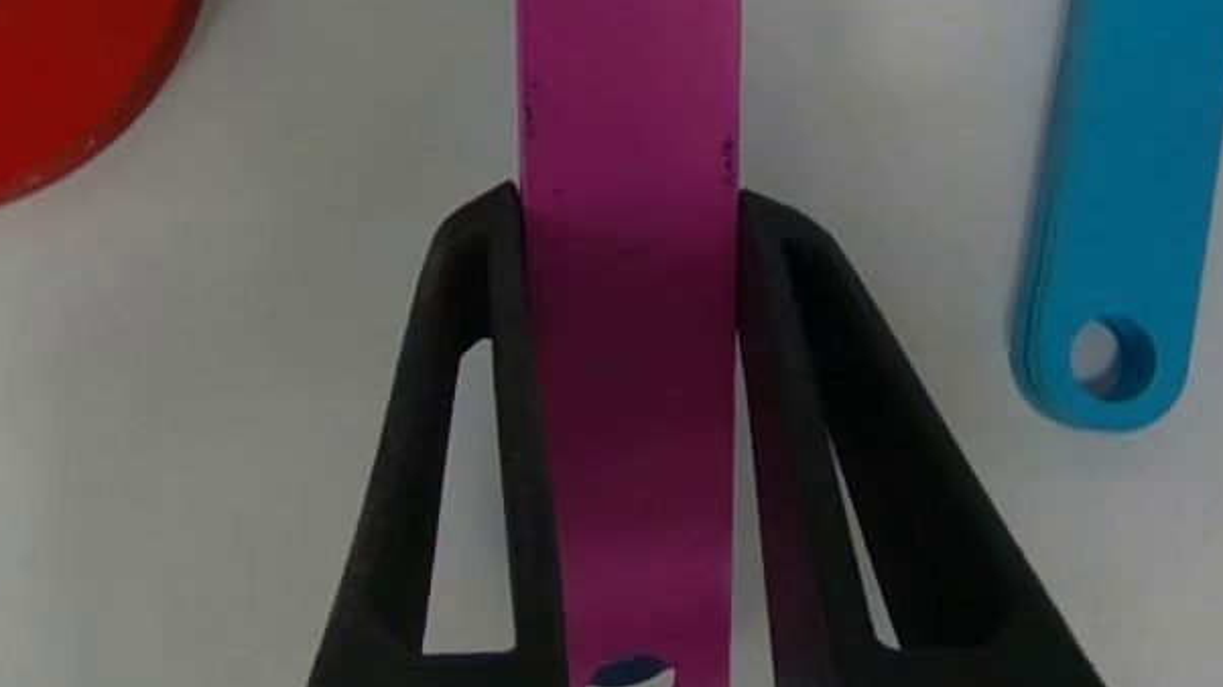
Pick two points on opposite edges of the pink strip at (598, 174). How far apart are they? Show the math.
True size ≈ 1.9 cm
Endpoints: (521, 174), (738, 174)
Size in the image = 738 - 521 = 217 px
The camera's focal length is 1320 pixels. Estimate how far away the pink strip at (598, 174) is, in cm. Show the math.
Depth = focal length × true size / size in the image = 1320 × 1.9 / 217 = 11.6 cm
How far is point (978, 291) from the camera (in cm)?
15.6
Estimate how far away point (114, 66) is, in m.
0.145
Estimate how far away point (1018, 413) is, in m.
0.155
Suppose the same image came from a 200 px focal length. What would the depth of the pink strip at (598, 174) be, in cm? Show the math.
Depth = focal length × true size / size in the image = 200 × 1.9 / 217 = 1.8 cm
